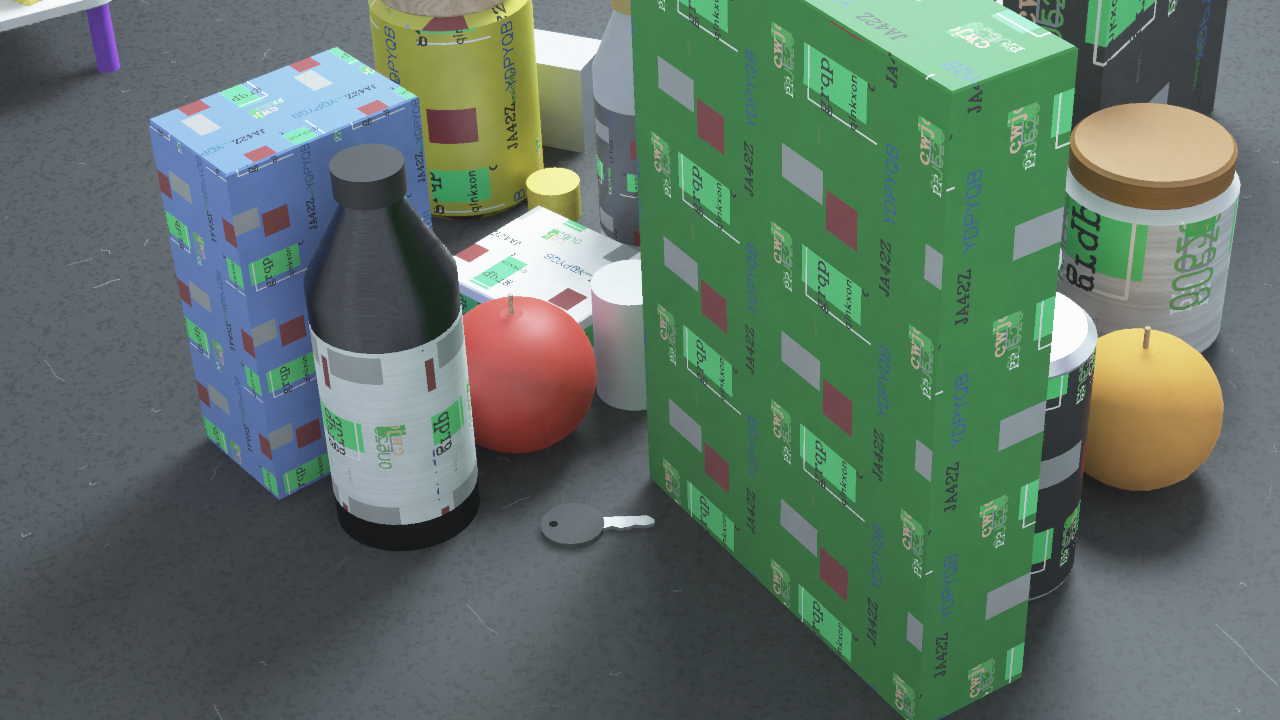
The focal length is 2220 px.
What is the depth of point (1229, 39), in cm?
131.3
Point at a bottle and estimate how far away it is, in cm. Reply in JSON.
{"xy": [390, 362], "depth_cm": 90.1}
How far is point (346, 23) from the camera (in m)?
1.369
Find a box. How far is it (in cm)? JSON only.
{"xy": [266, 242], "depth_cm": 92.1}
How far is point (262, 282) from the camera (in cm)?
92.9
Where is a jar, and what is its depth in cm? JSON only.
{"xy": [1150, 220], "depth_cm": 99.7}
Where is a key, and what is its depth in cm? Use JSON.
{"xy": [584, 525], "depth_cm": 96.5}
